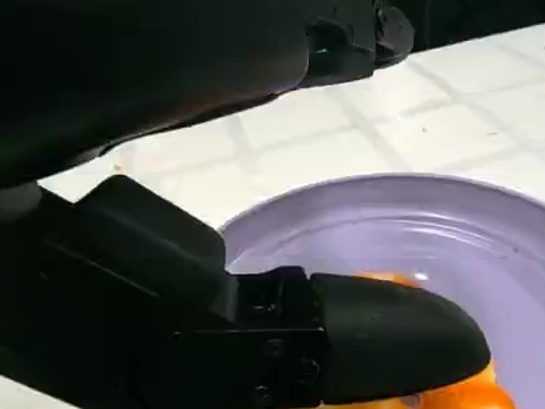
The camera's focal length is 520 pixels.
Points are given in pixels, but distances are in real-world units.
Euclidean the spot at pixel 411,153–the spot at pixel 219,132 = 16.9 centimetres.
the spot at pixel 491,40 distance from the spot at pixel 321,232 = 35.2 centimetres.
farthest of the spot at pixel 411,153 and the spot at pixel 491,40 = The spot at pixel 491,40.
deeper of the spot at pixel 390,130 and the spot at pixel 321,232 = The spot at pixel 390,130.
